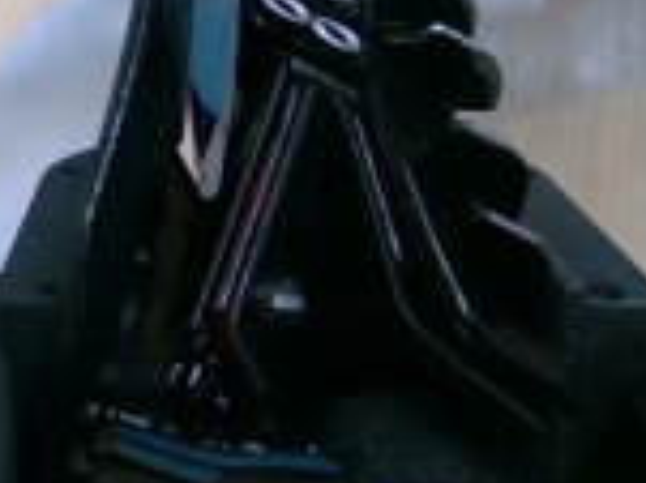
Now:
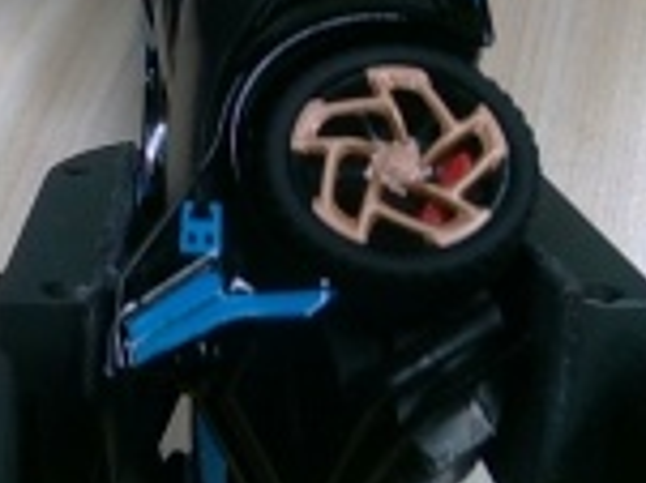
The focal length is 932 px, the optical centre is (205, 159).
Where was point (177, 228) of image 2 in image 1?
on the gripper
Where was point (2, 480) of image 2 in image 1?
on the gripper
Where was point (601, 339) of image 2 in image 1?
on the gripper
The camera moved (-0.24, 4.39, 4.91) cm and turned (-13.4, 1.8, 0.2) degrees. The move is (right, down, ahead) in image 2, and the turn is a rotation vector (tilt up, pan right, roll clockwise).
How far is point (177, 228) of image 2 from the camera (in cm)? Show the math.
Match in image 1: it moves with the camera, so can't triangulate
Estimated depth ≈ 8.2 cm
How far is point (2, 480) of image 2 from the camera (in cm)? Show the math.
Match in image 1: it moves with the camera, so can't triangulate
Estimated depth ≈ 5.8 cm
